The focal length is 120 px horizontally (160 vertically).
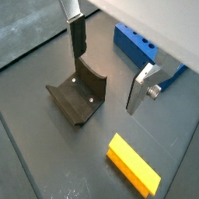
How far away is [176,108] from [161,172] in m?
0.149

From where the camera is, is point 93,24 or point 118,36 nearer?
point 118,36

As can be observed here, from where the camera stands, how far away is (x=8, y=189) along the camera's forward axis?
0.215m

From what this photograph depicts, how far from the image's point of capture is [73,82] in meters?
0.361

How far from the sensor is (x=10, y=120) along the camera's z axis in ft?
1.018

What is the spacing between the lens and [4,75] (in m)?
0.377

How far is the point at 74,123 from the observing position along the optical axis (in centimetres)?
27.2

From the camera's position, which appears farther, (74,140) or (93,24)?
(93,24)

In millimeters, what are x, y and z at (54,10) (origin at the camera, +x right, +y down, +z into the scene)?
(-165, -255, 458)

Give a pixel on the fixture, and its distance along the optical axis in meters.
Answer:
[78,97], 0.338 meters

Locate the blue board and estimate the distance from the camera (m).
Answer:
(144, 48), 0.372 m

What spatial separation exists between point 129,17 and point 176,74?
0.346 m

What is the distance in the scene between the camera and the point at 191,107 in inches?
13.41

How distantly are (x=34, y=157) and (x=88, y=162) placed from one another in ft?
0.400

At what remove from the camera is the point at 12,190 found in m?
0.217

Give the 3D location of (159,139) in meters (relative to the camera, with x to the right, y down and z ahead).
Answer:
(0.152, 0.074, 0.298)

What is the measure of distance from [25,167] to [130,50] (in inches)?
15.14

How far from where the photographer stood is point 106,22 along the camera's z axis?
524mm

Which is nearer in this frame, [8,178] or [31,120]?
[8,178]
